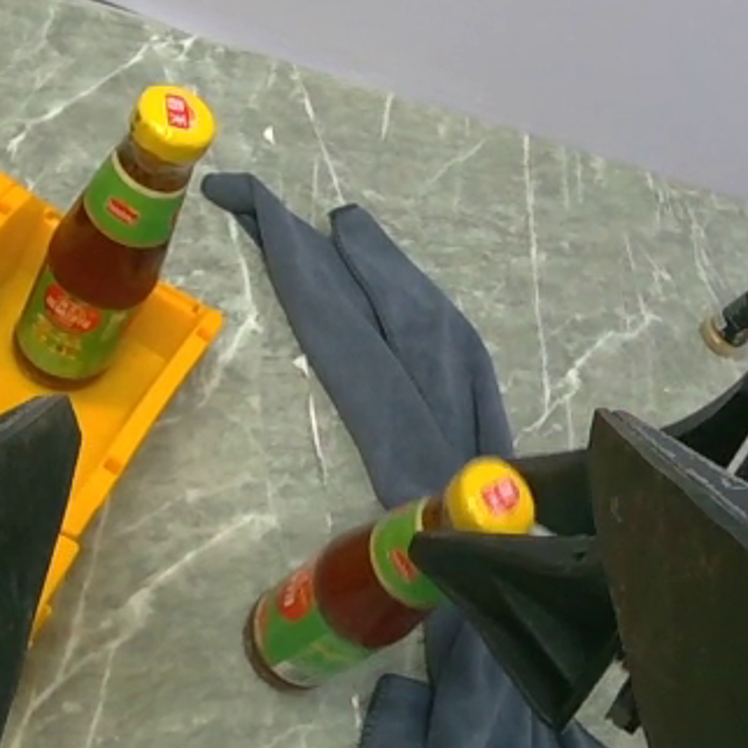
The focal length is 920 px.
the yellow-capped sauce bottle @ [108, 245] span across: 4.5 cm
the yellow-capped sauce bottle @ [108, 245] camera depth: 39.6 cm
